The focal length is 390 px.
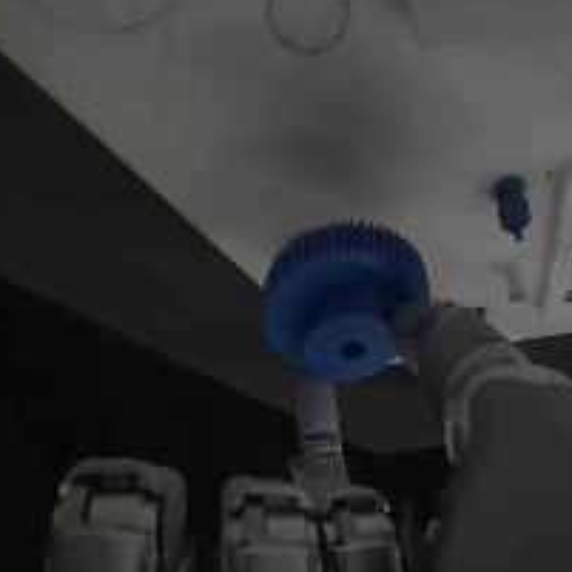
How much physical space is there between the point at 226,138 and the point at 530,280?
0.178 metres

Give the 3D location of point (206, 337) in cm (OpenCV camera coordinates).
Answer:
(-5.9, 2.8, 28.7)

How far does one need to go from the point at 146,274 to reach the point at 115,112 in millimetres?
98

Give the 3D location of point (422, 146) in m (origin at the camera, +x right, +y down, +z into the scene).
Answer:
(0.049, -0.045, 0.142)

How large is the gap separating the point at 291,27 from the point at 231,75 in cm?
2.4

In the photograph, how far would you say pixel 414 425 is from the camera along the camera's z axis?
497 mm

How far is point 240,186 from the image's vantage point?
16.6 centimetres

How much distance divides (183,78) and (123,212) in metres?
0.072

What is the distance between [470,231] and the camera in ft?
0.580

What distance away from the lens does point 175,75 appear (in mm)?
126

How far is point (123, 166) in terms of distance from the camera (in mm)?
160

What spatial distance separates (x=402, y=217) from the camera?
0.175 m

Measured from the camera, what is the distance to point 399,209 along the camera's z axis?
0.561ft

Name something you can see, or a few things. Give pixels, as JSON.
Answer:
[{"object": "blue gear", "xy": [348, 300]}]

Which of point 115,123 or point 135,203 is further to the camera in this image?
point 135,203

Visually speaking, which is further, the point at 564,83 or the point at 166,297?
the point at 166,297

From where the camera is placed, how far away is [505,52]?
0.105 m

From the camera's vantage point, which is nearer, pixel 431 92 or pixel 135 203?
pixel 431 92
